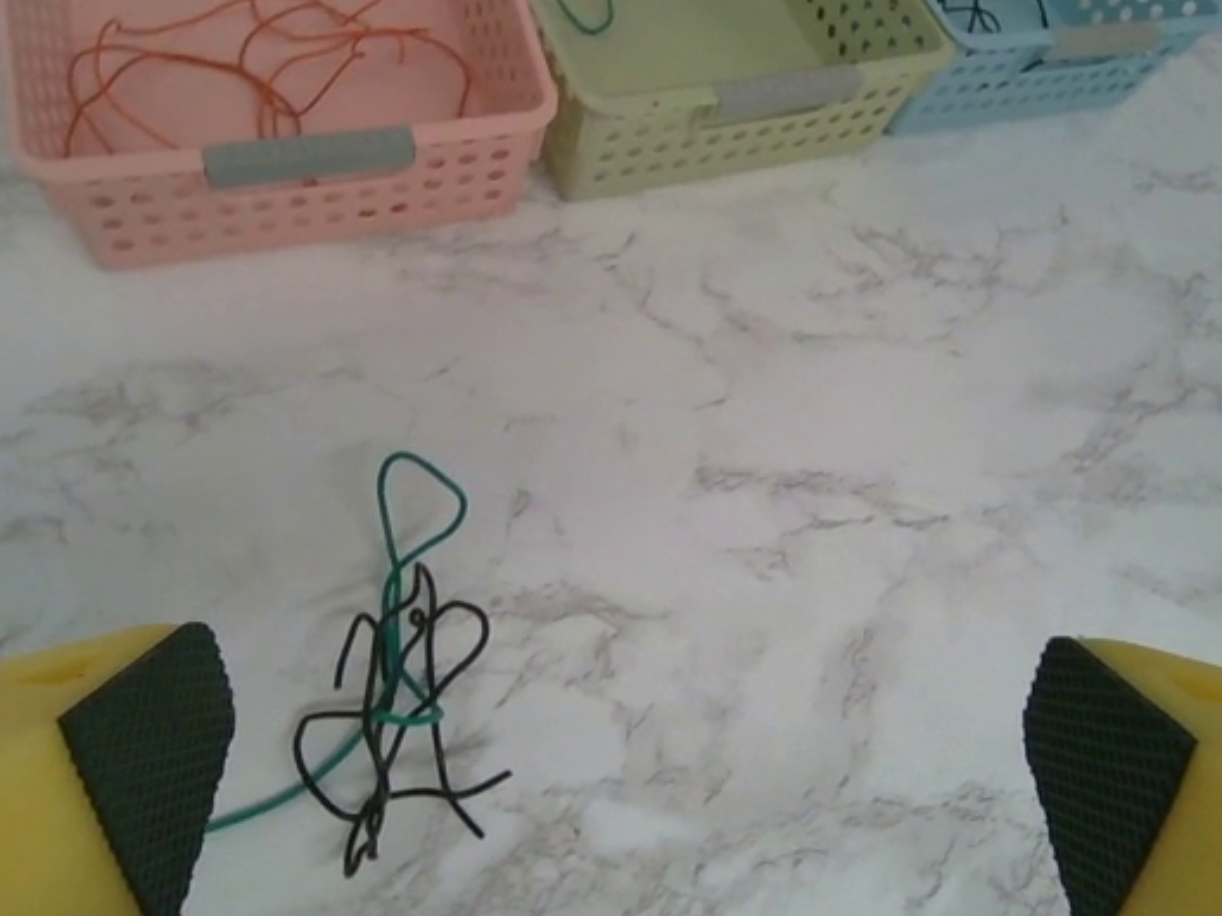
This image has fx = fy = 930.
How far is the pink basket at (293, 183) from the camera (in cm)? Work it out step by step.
Physical span ≈ 21.0 cm
Edge pixels: (2, 52), (526, 3)
Span in pixels = √((526 - 2)² + (52 - 3)²) = 526 px
Depth = focal length × physical span / span in pixels = 930 × 21.0 / 526 = 37.1 cm
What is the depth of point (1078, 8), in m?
0.621
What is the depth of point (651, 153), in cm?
45.5
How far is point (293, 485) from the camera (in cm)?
38.2
